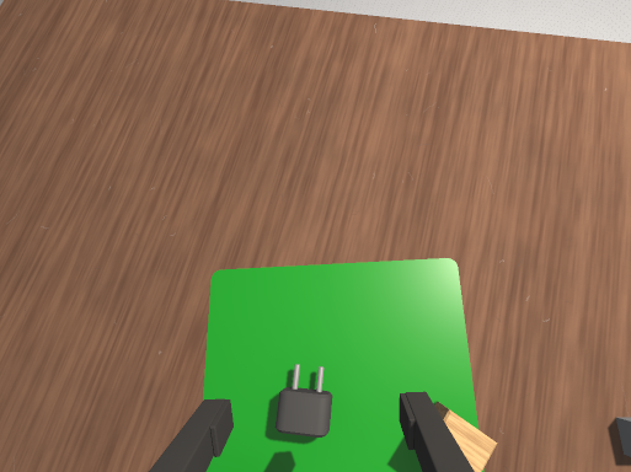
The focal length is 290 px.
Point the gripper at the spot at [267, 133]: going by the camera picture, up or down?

Up.

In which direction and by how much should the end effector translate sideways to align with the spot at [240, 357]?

Left: 7.2 centimetres.

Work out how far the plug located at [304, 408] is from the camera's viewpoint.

21.4 centimetres.

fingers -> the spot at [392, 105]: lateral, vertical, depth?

Right: 6.7 centimetres, up: 18.3 centimetres, forward: 21.9 centimetres.

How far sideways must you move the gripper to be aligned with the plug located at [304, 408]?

Left: 1.4 centimetres.

